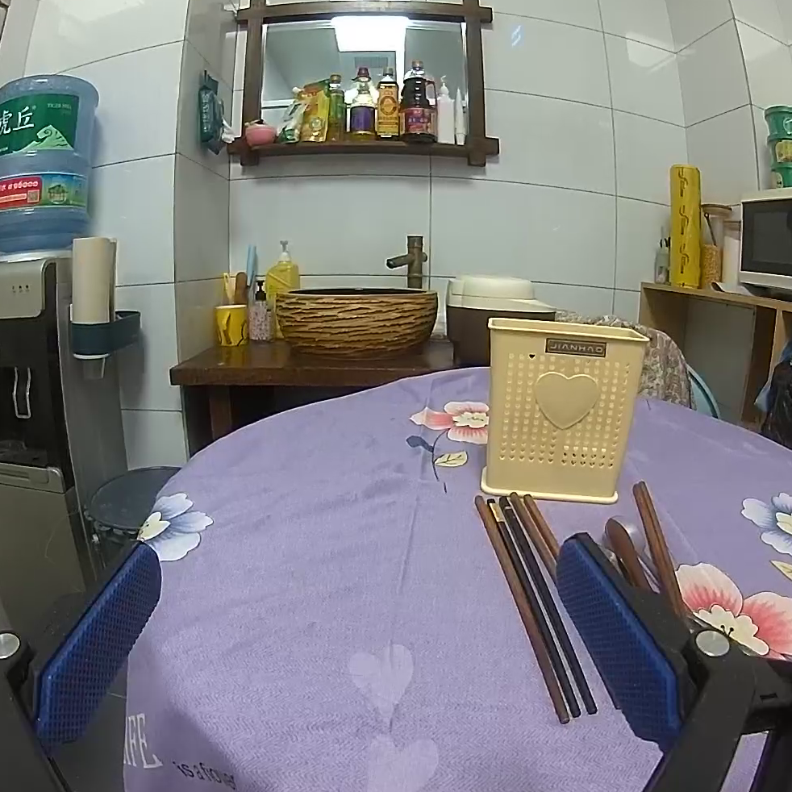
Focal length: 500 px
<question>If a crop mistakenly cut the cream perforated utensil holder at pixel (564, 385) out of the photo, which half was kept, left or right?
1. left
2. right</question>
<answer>1</answer>
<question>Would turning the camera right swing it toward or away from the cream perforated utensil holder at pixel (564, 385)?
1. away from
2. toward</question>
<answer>2</answer>
